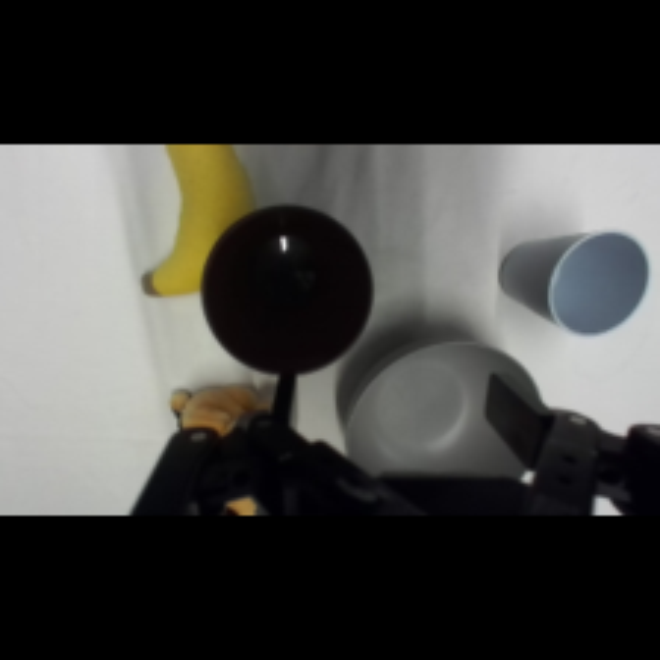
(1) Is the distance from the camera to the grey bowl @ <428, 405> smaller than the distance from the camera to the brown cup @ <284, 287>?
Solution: Nope.
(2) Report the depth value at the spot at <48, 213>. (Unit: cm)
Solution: 29.2 cm.
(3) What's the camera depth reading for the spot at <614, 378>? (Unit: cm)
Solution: 38.8 cm.
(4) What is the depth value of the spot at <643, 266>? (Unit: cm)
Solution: 26.1 cm.
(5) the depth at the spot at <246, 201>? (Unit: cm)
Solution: 27.6 cm.
